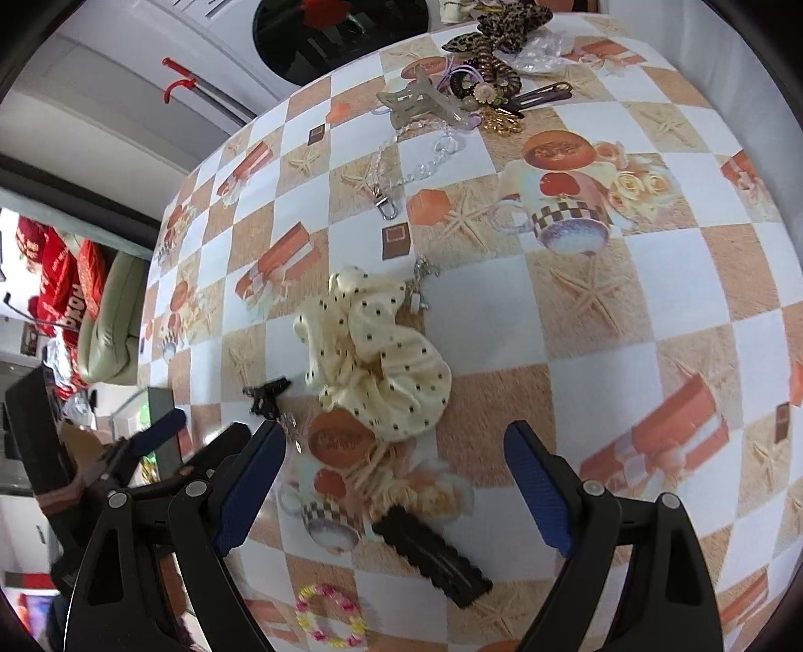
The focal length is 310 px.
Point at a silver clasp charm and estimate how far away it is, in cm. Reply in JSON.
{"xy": [383, 202], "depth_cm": 20.9}
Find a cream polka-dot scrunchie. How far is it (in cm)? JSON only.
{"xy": [347, 327], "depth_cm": 16.3}
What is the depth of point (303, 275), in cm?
22.9
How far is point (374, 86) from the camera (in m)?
0.240
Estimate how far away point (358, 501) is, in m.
0.180
